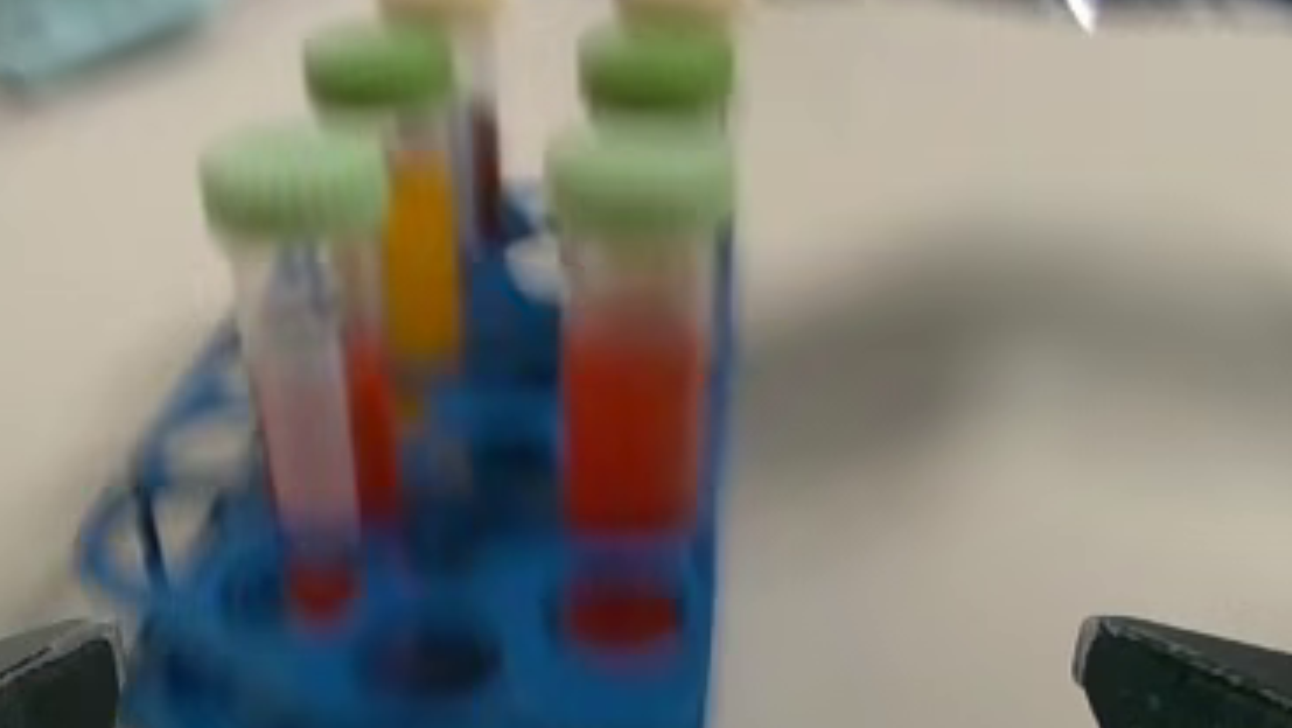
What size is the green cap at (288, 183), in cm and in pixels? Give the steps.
Actual size ≈ 3.3 cm
Endpoints: (201, 183), (386, 183)
Size in pixels = 386 − 201 = 185 px
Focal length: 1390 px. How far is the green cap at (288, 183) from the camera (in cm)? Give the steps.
Distance from the camera = focal length × actual size / size in pixels = 1390 × 3.3 / 185 = 24.8 cm
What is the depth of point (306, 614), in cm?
27.8
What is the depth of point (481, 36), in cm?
36.6
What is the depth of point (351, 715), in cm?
23.8
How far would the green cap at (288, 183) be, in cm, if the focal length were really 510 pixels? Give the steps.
Distance from the camera = focal length × actual size / size in pixels = 510 × 3.3 / 185 = 9.1 cm
